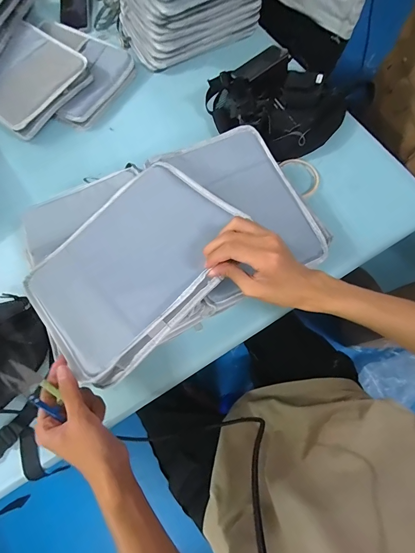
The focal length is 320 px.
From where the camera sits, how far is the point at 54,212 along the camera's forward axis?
0.539m

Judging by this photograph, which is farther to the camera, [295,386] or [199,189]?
[295,386]

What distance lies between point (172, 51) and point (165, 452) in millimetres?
876

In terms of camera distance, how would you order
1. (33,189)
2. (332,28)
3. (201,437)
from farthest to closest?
(332,28)
(33,189)
(201,437)

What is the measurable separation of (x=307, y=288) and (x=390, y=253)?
44.1 centimetres

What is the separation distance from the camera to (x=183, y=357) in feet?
1.774

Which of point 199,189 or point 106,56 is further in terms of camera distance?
point 106,56

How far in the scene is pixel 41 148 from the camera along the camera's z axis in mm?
703

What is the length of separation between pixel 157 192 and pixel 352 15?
1.019 metres

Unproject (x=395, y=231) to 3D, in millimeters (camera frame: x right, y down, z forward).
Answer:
(352, -83, 595)

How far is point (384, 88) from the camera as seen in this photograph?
1088mm

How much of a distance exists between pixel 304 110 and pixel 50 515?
1.490 metres

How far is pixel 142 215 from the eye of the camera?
48.4cm

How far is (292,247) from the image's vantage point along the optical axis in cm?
52.7

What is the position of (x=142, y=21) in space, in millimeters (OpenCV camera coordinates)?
(-150, -587, 732)

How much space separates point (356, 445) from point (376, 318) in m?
0.223

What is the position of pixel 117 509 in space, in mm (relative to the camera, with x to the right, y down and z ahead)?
(-96, 250, 340)

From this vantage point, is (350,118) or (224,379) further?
(224,379)

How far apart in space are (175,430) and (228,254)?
0.411 meters

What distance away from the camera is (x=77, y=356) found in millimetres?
394

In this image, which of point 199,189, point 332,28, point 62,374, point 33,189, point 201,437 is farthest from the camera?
point 332,28

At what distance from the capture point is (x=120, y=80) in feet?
2.403

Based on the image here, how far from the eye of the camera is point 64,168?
27.24 inches
